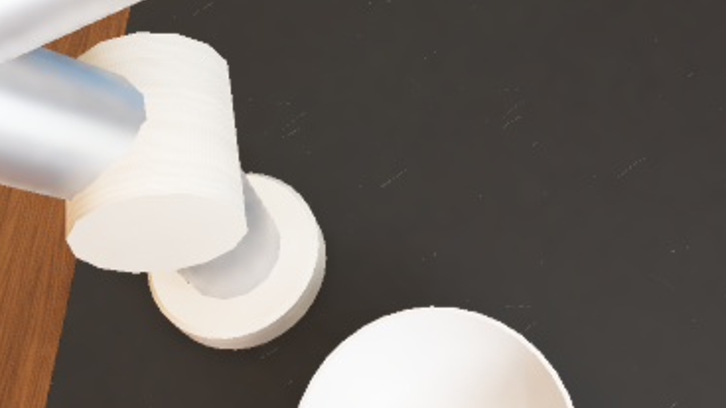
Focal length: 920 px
What's the distance from my viewpoint to point (235, 326)?
approximately 661 mm
How far is point (111, 255) from me, looking through this camera?
approximately 538 mm
300 mm — is point (452, 361) closer than that to the camera? Answer yes or no.
no
Find the depth of point (261, 290).
approximately 668 mm
Quick one: depth of point (476, 355)?
approximately 626 mm
Does the gap between the lens and point (196, 284) exceed 300 mm? Answer yes or no.
yes
Are the camera and point (433, 204) separated by more than 390 mm? Answer yes or no.
yes
How far would I have to move to get from point (433, 204) to point (452, 361) in a straight line?
approximately 131 mm
